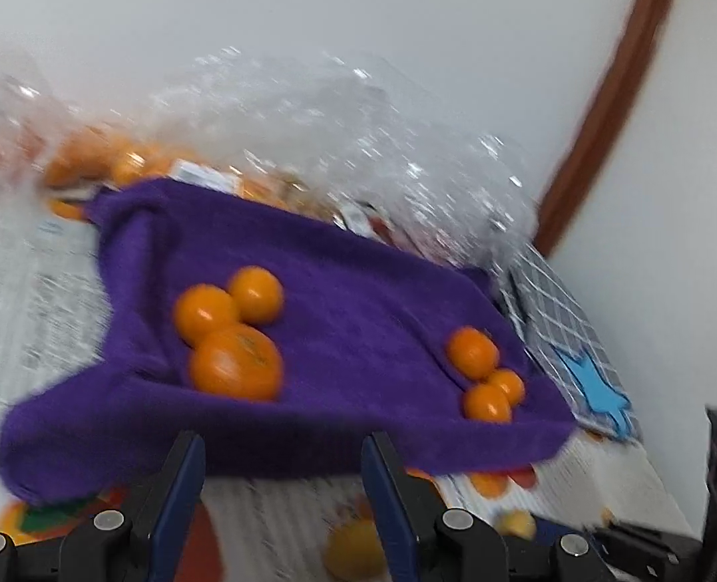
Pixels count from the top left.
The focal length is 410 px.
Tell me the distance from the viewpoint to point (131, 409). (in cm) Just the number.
11.4
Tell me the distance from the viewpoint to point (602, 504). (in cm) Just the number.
28.5
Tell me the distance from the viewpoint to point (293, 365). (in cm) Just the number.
22.5
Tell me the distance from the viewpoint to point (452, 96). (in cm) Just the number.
53.1
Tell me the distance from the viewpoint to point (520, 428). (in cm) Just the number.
23.6
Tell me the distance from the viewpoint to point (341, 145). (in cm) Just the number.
42.9
